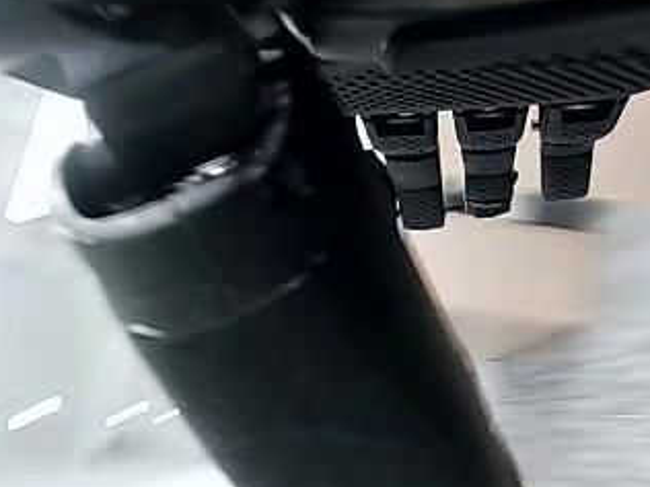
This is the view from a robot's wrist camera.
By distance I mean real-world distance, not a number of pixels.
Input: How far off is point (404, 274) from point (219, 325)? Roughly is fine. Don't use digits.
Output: Two centimetres.
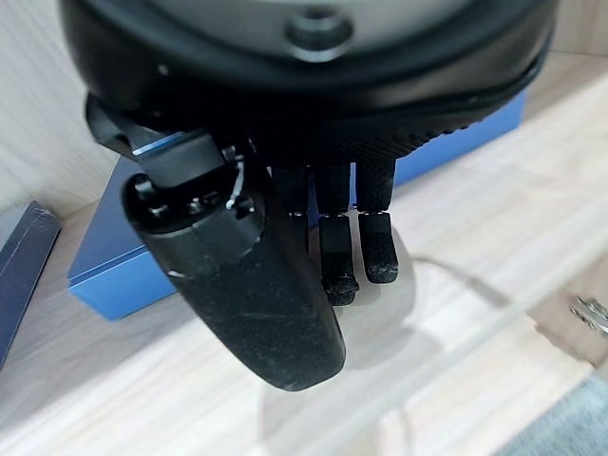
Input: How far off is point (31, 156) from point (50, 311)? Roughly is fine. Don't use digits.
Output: Twenty-four centimetres.
